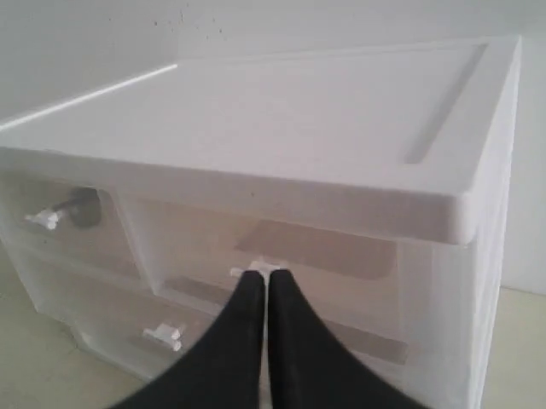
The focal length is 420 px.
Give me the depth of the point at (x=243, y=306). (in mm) Around 93 mm.
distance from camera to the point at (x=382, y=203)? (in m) Around 0.151 m.
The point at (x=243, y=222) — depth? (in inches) Around 8.5 in.
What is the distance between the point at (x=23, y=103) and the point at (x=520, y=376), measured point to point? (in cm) Around 72.9 cm.
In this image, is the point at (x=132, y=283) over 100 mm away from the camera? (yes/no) Yes.
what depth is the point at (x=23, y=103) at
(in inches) Around 26.2 in.
